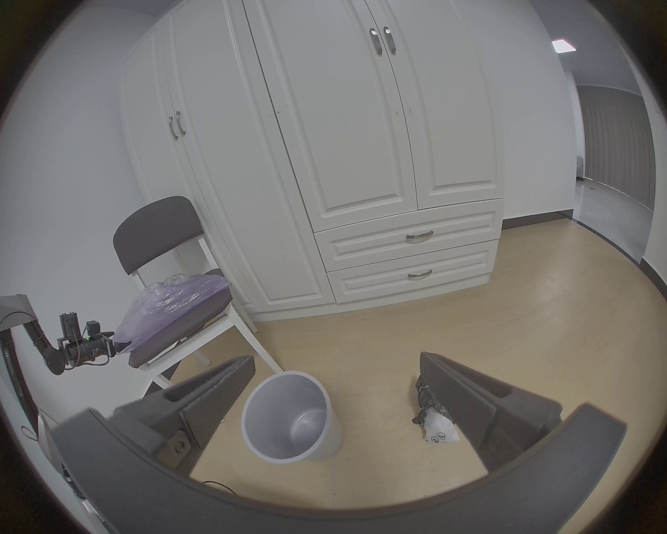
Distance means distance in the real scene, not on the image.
The distance separating the spot at pixel (470, 281) and the spot at pixel (344, 180) is roughly 75.3 centimetres.
Seen from the camera, the spot at pixel (344, 180) lies at a depth of 57.4 centimetres.
Along the optical axis, the spot at pixel (176, 183) is offset behind the spot at pixel (178, 337) by 21.2 centimetres.
The Euclidean distance from the spot at pixel (176, 183) to the spot at pixel (368, 283) measures 95.4 centimetres.
In this image, the depth of the spot at pixel (370, 418) is roughly 46.0 centimetres.
The spot at pixel (368, 283) lies at roughly 78.8 centimetres from the camera.
